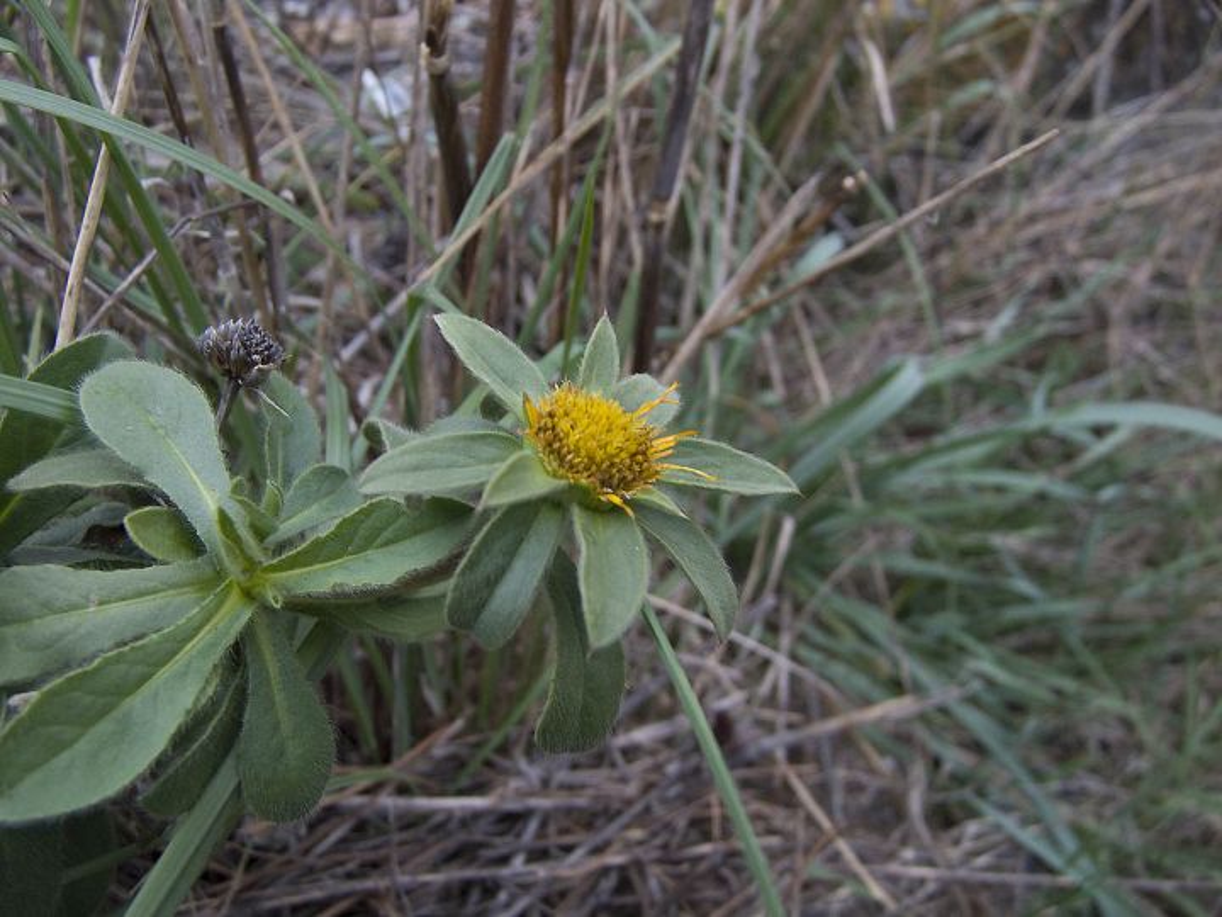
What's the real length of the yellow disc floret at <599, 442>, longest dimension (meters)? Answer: 0.027
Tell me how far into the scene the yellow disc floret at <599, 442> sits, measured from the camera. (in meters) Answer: 0.229
